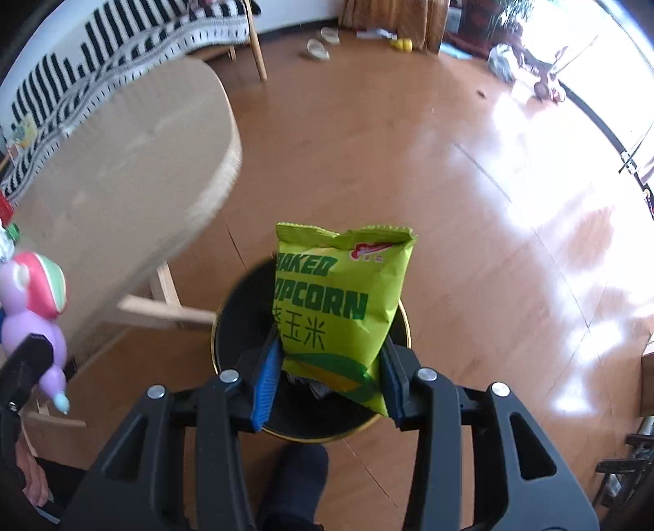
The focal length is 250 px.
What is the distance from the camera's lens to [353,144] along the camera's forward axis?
2.424ft

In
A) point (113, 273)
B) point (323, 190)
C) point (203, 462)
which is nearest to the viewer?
point (203, 462)

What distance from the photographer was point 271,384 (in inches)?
3.34

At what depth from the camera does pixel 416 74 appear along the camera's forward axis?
37.39 inches

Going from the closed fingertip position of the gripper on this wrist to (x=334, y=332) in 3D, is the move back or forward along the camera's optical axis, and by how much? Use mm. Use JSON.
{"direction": "back", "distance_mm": 39}

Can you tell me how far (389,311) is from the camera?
8.8 centimetres

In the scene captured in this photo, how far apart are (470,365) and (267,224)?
621 millimetres

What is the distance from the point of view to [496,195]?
25.85 inches

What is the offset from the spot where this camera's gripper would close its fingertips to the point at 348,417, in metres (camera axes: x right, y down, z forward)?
(0.024, 0.151, 0.143)

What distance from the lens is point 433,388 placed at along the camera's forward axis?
66 mm

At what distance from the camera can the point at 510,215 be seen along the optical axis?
629 millimetres

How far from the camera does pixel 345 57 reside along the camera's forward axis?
1032mm

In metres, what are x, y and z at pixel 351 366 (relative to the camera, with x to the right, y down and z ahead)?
(0.009, 0.037, 0.088)

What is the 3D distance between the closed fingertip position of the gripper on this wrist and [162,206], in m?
0.134

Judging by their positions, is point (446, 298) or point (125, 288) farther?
point (446, 298)

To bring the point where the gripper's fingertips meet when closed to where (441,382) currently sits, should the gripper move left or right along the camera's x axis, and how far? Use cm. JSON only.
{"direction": "right", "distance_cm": 3.5}

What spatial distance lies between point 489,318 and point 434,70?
1.336 meters

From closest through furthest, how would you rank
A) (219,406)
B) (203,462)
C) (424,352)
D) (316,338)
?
1. (203,462)
2. (219,406)
3. (316,338)
4. (424,352)

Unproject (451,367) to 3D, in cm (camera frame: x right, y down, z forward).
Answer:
(28.2, 22.8, 49.4)

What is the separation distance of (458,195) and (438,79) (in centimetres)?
83.9

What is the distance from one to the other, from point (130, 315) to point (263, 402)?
0.960ft

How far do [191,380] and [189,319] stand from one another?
25.6cm

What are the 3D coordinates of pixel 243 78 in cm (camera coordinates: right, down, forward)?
(-45.0, -100.7, 99.2)

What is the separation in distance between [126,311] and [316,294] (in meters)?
0.285

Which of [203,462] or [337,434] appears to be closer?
[203,462]

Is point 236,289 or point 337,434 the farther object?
point 236,289

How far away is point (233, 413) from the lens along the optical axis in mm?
62
